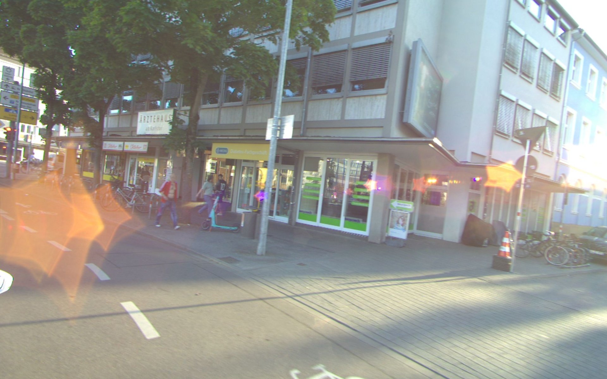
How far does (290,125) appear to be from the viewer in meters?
6.97

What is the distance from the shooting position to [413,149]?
9213 millimetres

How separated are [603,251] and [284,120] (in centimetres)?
1538

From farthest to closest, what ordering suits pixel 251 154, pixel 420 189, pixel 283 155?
pixel 420 189 > pixel 283 155 > pixel 251 154

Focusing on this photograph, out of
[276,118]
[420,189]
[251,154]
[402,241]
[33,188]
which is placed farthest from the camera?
[33,188]

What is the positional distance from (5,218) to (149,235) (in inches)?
153

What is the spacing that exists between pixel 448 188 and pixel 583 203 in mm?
14756

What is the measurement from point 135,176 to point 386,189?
56.0 ft

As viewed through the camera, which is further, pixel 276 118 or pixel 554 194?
pixel 554 194

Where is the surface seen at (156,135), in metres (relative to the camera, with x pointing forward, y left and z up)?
(15.94, 7.57, 3.06)

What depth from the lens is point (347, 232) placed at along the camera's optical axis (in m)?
11.5

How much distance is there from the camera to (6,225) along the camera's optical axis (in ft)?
24.3

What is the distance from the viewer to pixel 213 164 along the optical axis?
1792 centimetres

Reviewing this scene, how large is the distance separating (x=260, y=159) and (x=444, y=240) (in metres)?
8.61

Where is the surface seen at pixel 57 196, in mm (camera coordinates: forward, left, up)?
(13935, 11035, 64)

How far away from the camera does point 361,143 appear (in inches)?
370

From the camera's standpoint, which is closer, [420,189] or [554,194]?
[420,189]

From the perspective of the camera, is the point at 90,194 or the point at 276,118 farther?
the point at 90,194

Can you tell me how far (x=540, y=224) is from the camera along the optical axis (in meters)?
18.0

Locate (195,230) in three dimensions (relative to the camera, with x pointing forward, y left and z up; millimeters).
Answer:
(9463, 3323, -950)

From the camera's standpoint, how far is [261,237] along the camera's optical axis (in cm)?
718

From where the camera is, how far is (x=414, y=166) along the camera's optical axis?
13.6 meters

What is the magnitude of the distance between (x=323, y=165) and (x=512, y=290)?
7338 mm
